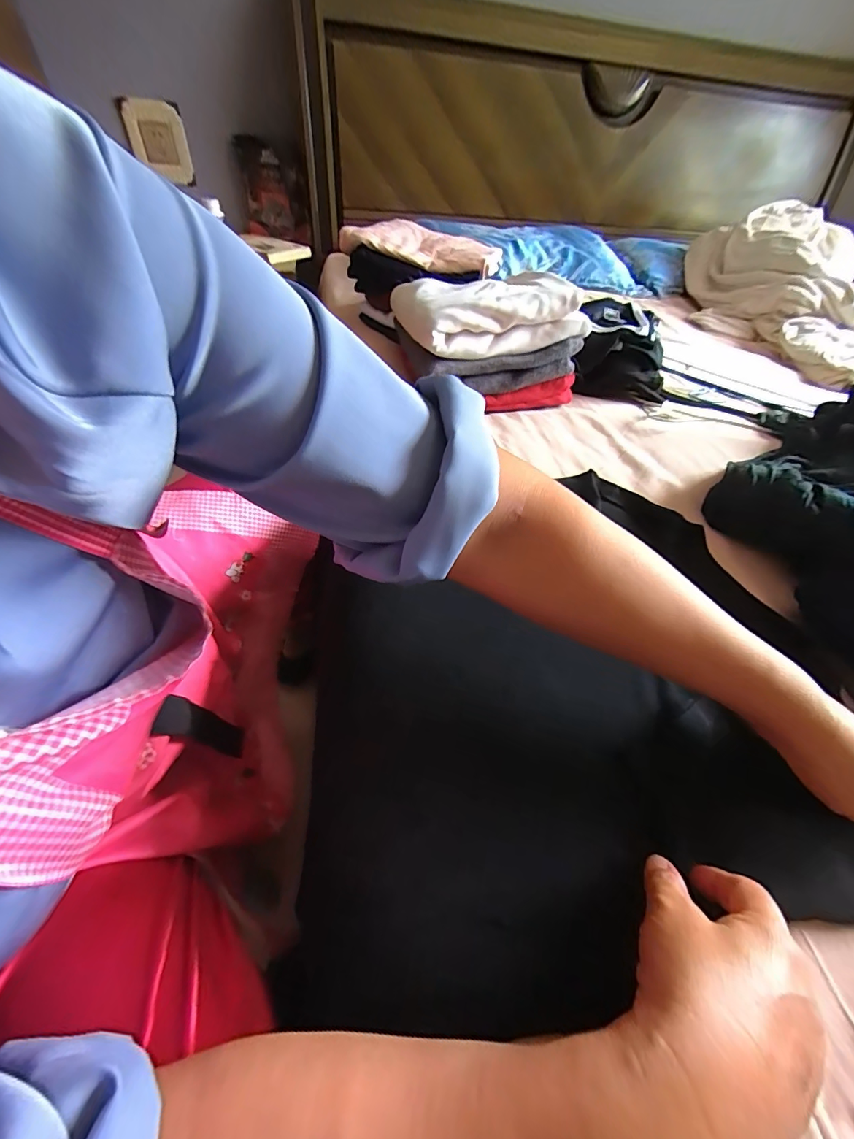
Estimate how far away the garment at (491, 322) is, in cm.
71.4
